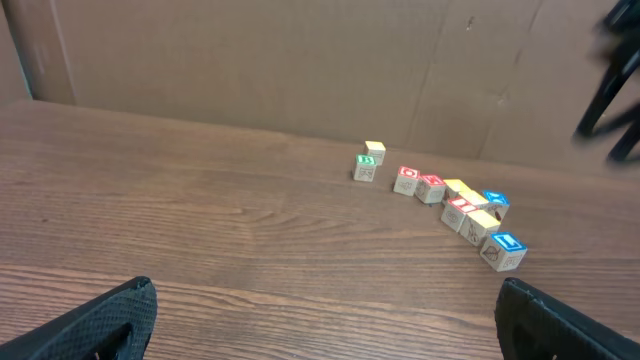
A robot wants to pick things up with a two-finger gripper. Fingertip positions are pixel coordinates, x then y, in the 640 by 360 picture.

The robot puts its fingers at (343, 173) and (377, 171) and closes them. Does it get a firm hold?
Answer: Yes

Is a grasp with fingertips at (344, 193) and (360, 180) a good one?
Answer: No

